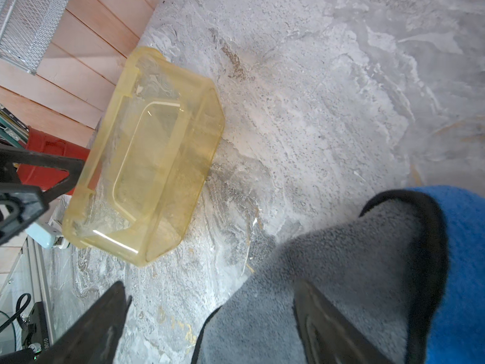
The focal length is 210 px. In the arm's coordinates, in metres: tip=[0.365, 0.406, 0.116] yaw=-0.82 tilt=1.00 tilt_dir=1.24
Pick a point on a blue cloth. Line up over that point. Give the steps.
Blue cloth: at (462, 322)
Going straight down, the gripper lands at: (260, 284)
Error right in the image ≈ 0.088 m
Error up in the image ≈ -0.010 m
Image right, in the arm's axes = (cos(yaw), sin(yaw)) = (cos(-0.82), sin(-0.82)) = (0.682, -0.731)
Image up, in the arm's axes = (-sin(yaw), cos(yaw)) = (0.731, 0.682)
Move = error right × image right + error up × image up = 0.088 × (0.682, -0.731) + (-0.010) × (0.731, 0.682) = (0.053, -0.071) m
Goal = tip + move = (0.365, 0.406) + (0.053, -0.071) = (0.418, 0.335) m
Distance to move = √(0.053² + (-0.071)²) = 0.089 m
Lined up to begin with (within 0.02 m)? 0.089 ≥ 0.02, so no
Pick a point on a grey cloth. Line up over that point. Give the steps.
Grey cloth: at (353, 258)
Going straight down, the gripper lands at: (260, 284)
Error right in the image ≈ 0.053 m
Error up in the image ≈ 0.015 m
Image right, in the arm's axes = (cos(yaw), sin(yaw)) = (cos(-0.82), sin(-0.82)) = (0.682, -0.731)
Image up, in the arm's axes = (-sin(yaw), cos(yaw)) = (0.731, 0.682)
Move = error right × image right + error up × image up = 0.053 × (0.682, -0.731) + 0.015 × (0.731, 0.682) = (0.047, -0.029) m
Goal = tip + move = (0.365, 0.406) + (0.047, -0.029) = (0.412, 0.377) m
Distance to move = √(0.047² + (-0.029)²) = 0.055 m
Lined up to begin with (within 0.02 m)? 0.055 ≥ 0.02, so no
